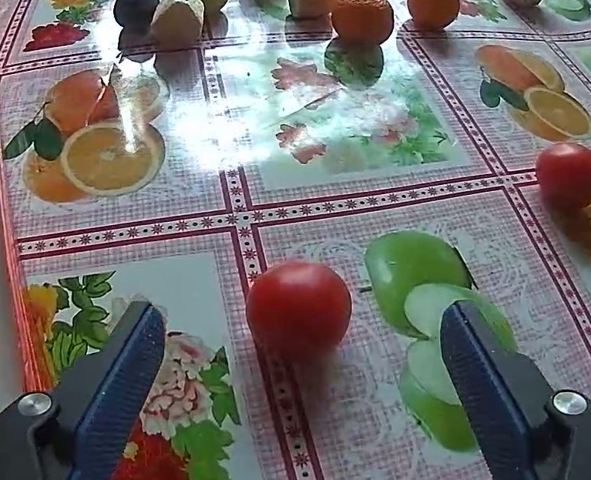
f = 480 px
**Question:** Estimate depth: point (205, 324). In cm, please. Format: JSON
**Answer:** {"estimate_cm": 15.6}

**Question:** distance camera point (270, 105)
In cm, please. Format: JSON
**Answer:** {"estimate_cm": 21.9}

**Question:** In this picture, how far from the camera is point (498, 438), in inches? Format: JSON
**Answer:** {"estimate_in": 3.1}

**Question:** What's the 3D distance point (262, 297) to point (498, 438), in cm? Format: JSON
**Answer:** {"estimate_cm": 7.9}

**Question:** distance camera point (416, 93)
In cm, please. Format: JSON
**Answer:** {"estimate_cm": 23.6}

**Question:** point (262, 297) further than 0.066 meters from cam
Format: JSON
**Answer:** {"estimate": true}

